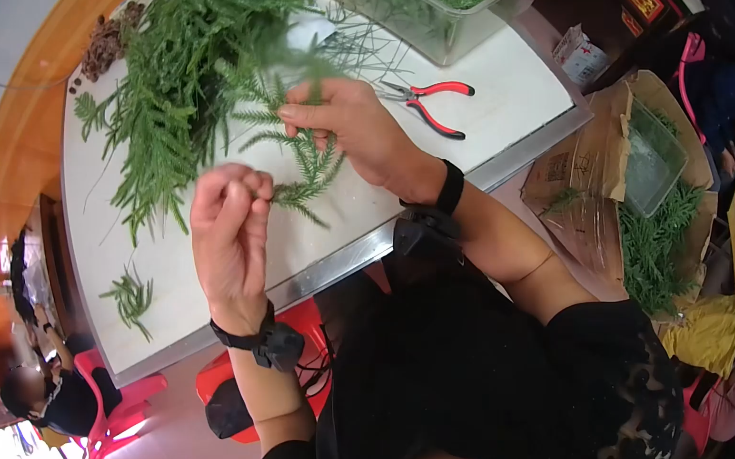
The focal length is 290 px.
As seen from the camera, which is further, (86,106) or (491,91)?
(86,106)

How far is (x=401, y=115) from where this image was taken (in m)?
0.358

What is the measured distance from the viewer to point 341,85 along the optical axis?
22.2cm

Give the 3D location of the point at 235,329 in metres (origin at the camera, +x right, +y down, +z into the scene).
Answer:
(-0.117, 0.091, 0.233)

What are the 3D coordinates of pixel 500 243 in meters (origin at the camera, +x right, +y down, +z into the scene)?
(0.137, 0.014, 0.276)

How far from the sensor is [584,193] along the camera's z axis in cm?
69.2

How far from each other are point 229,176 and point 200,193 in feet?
0.131

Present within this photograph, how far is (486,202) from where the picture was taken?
26.5 cm

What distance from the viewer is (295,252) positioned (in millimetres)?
361

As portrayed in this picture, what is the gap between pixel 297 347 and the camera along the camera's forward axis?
0.221 metres

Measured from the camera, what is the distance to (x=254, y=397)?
28.5 centimetres

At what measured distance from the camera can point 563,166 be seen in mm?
803

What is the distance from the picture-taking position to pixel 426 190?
0.241 meters

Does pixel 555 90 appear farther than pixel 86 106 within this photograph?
No

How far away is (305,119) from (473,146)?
0.739ft

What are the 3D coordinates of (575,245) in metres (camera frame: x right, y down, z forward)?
(0.677, 0.050, 0.769)

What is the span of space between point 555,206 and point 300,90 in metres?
0.936

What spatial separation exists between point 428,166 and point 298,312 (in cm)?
87.1

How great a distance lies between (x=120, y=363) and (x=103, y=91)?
727 millimetres

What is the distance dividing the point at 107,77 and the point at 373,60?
0.754m
